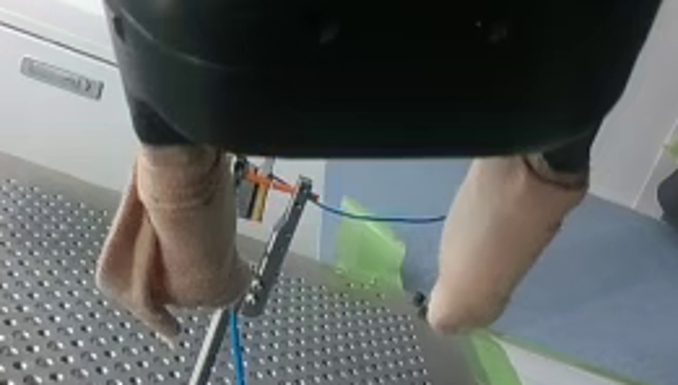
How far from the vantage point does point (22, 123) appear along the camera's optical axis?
1.16 meters

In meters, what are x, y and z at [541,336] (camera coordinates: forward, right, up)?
(0.809, 0.205, -0.147)

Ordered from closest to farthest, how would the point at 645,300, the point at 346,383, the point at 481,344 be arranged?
1. the point at 346,383
2. the point at 481,344
3. the point at 645,300

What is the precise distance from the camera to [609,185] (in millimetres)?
1476

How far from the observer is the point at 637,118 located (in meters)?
1.44

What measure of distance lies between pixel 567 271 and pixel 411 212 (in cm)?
20.3

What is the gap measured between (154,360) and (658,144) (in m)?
1.21

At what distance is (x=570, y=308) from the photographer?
2.934 feet

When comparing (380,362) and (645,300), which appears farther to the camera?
(645,300)

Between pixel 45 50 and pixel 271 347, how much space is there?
0.77 metres

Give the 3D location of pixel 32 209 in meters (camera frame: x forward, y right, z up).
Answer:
(0.620, -0.245, -0.013)

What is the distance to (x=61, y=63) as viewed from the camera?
1146 mm

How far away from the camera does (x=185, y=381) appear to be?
18.24 inches

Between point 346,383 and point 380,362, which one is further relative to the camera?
point 380,362

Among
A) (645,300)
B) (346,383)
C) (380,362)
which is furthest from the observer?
(645,300)

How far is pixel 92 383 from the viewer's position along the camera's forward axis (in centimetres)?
42.6

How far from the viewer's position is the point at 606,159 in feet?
4.79

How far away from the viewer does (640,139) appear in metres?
1.45

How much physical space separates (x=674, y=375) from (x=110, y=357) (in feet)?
2.03

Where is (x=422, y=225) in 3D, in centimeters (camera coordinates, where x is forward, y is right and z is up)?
(97.7, 10.2, -4.0)

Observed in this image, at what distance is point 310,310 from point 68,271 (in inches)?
7.62

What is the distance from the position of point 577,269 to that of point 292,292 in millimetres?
485

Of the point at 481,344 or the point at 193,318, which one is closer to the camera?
the point at 193,318
